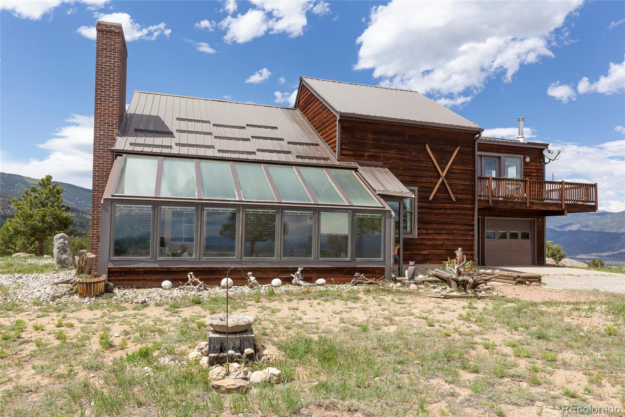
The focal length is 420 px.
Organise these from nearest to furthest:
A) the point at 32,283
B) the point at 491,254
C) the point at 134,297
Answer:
the point at 134,297, the point at 32,283, the point at 491,254

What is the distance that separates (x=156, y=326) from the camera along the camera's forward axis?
6500 mm

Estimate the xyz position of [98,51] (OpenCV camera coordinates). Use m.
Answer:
(-6.45, -4.73, 12.56)

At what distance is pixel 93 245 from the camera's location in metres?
11.7

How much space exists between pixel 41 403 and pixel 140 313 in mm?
3740

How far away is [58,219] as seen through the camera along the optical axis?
87.0ft

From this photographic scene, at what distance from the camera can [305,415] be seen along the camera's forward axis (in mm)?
3625

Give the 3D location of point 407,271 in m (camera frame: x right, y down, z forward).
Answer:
(2.56, 1.70, 11.22)

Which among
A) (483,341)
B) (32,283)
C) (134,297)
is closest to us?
(483,341)

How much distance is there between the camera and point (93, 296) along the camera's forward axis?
8633 mm

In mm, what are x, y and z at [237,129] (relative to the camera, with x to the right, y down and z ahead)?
(-2634, -2772, 14695)

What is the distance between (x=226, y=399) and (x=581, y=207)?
1856 cm

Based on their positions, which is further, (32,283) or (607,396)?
(32,283)

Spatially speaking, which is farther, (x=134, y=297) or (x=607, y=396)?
(x=134, y=297)

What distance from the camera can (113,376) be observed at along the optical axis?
4387 millimetres

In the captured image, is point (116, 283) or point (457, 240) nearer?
point (116, 283)

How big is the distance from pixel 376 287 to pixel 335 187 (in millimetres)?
3094

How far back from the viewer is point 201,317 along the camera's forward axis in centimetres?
707

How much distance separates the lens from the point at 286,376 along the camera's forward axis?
4.41m

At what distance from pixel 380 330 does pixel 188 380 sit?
3.25m

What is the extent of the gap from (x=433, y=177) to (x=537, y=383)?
11052mm

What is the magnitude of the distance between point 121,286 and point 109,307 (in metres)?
1.65

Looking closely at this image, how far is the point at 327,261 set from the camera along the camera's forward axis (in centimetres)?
1095
